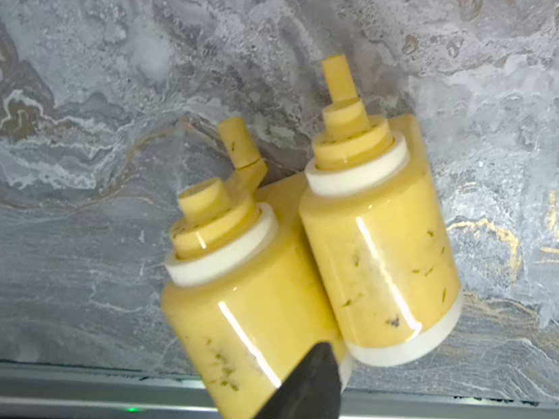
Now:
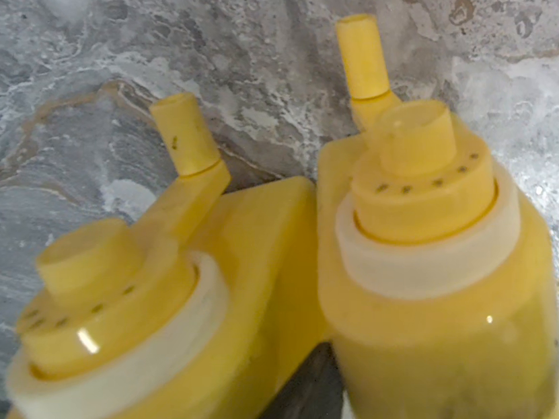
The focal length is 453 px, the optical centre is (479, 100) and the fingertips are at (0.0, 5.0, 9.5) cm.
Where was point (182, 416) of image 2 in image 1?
[257, 275]
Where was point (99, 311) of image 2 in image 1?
[214, 220]
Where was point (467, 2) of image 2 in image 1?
[413, 38]
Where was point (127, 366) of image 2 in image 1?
[226, 251]
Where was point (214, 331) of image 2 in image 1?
[271, 240]
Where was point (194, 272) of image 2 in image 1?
[259, 210]
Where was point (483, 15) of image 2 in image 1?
[425, 45]
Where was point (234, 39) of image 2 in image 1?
[263, 80]
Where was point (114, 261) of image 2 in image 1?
[219, 196]
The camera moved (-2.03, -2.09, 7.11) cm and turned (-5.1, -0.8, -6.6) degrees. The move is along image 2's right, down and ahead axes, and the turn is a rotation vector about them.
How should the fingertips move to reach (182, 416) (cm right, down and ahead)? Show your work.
Same point in image 1: (257, 275)
Lens distortion: small
With the camera's turn undone = (257, 275) rotated by (5.1, 0.8, 6.6) degrees = (255, 204)
Disparity in y = 204 - 416 = -212 px
Pixels from centre = 204 - 100 = 104 px
Depth = (focal length * move down - pixels from centre * move ahead) / disparity = (453 * (-2.09) - 104 * 7.11) / (-212) = (-946.77 - 739.44) / (-212) = -1686.21 / (-212) = 8.0 cm
Right of the camera ≈ -5.2 cm
Down from the camera ≈ 5.2 cm
Offset = (right, down, depth) - fingertips = (-5.2, 5.2, 8.0) - (0.0, 5.0, 9.5) = (-5.2, 0.2, -1.5) cm
Would the fingertips close on that exact spot? no
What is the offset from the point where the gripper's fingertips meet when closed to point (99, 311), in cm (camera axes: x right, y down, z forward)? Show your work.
Same point in image 1: (214, 220)
Lens distortion: small
With the camera's turn undone = (214, 220) rotated by (5.1, 0.8, 6.6) degrees = (217, 147)
Disparity in y = 147 - 311 = -164 px
Pixels from centre = 147 - 100 = 47 px
Depth = (focal length * move down - pixels from centre * move ahead) / disparity = (453 * (-2.09) - 47 * 7.11) / (-164) = (-946.77 - 334.17) / (-164) = -1280.94 / (-164) = 7.8 cm
Right of the camera ≈ -6.6 cm
Down from the camera ≈ 3.4 cm
Offset = (right, down, depth) - fingertips = (-6.6, 3.4, 7.8) - (0.0, 5.0, 9.5) = (-6.6, -1.6, -1.7) cm
Would the fingertips close on that exact spot? no
